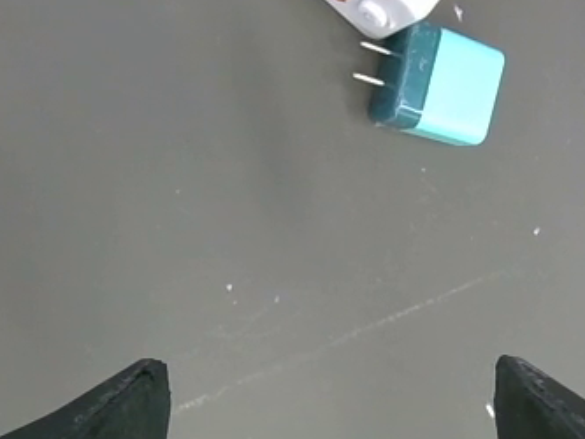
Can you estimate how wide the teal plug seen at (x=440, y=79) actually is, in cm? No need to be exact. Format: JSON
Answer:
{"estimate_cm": 5}
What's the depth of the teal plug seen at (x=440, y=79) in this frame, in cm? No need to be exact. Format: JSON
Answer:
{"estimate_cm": 27}
